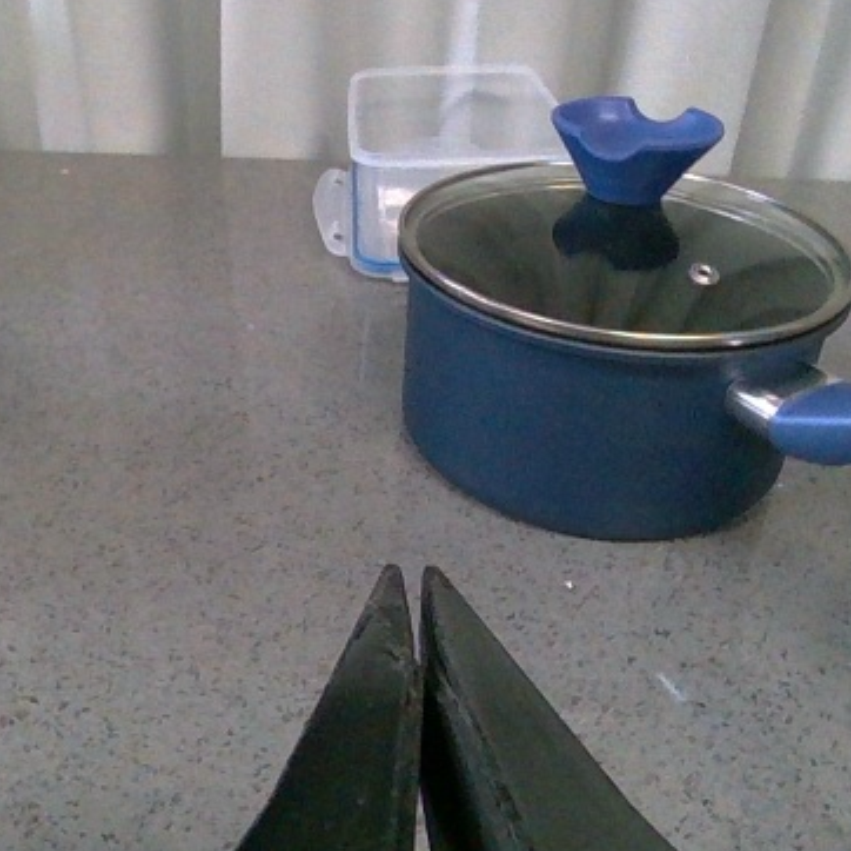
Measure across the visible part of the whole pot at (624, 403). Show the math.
Real size ≈ 14.4 cm
Edges: (710, 116), (737, 514)
Apparent size = √((737 - 710)² + (514 - 116)²) = 399 px
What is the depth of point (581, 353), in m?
0.299
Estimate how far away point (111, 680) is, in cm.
28.7
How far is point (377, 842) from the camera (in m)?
0.063
